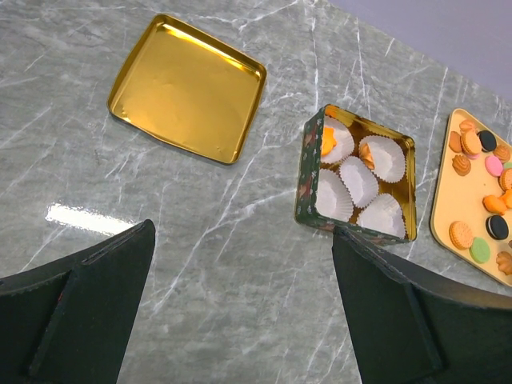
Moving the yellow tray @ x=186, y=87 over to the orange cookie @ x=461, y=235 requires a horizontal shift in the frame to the right.
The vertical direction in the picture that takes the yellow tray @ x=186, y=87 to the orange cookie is down.
